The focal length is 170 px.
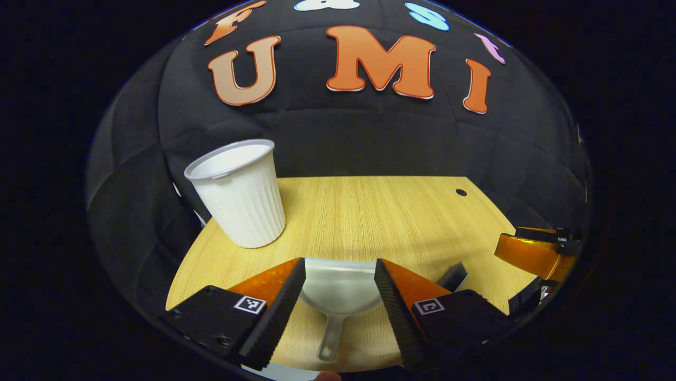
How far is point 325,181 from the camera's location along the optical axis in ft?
1.77

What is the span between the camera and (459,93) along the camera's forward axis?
0.32 metres

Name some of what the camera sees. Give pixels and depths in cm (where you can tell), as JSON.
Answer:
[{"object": "blocky black mount", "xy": [211, 317]}, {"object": "small square black-and-white marker", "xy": [250, 304], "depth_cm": 5.7}]

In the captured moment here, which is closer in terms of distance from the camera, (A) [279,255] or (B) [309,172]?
(A) [279,255]

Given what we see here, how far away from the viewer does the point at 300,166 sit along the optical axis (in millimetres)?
507

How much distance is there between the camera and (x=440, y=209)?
16.14 inches

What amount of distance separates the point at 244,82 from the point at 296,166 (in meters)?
0.34

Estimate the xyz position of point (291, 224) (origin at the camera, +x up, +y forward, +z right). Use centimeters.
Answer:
(-8.4, 38.0, -10.8)

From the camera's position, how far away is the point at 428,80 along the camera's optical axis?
1.002 feet

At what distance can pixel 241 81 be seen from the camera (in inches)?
11.75

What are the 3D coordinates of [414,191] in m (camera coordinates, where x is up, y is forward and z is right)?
(0.006, 0.484, 0.240)

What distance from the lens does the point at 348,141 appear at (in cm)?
45.5

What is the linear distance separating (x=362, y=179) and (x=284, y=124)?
0.31 metres

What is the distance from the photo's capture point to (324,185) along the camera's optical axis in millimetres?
519

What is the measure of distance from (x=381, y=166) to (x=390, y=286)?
0.47 meters

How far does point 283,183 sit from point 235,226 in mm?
294

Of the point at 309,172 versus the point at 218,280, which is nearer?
the point at 218,280
